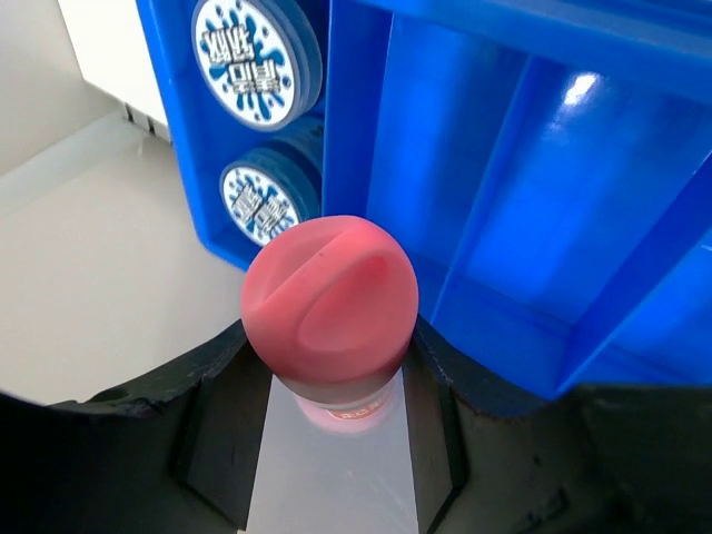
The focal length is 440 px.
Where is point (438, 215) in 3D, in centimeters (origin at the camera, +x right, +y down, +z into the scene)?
(5.4, -3.6, 28.5)

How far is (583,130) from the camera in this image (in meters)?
0.21

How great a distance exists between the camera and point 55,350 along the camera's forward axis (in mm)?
309

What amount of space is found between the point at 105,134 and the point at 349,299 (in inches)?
17.52

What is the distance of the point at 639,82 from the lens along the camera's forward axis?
0.391 feet

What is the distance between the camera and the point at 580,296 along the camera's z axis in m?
0.27

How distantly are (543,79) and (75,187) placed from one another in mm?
403

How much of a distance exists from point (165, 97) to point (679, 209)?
0.851 ft

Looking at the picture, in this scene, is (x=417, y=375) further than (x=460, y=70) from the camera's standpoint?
No

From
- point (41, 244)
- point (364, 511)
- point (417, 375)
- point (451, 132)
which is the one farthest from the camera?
point (41, 244)

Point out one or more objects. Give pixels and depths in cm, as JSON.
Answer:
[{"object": "pink marker", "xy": [329, 295], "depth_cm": 11.5}, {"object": "tape roll", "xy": [256, 48], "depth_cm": 19.0}]

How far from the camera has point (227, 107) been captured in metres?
0.22

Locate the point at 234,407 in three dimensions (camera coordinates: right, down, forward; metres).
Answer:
(-0.027, 0.031, 0.098)

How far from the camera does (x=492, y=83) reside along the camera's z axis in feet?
0.71

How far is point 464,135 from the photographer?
0.24m

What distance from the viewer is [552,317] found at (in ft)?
0.94

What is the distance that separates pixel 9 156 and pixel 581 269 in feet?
1.57
